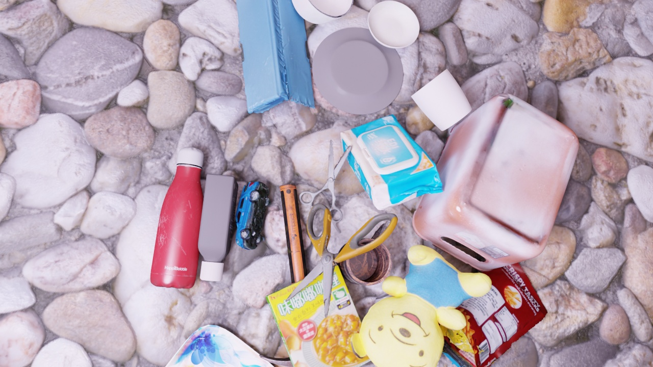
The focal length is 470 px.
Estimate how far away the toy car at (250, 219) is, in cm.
81.8
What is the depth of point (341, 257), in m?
0.738
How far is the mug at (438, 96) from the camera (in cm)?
88.4
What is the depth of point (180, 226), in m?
0.759
